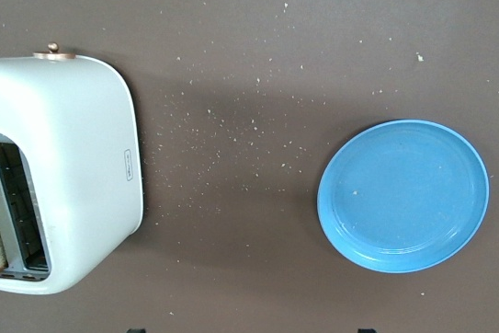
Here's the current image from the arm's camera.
object width the blue plate (meters) = 0.197
depth of the blue plate (meters) = 0.435
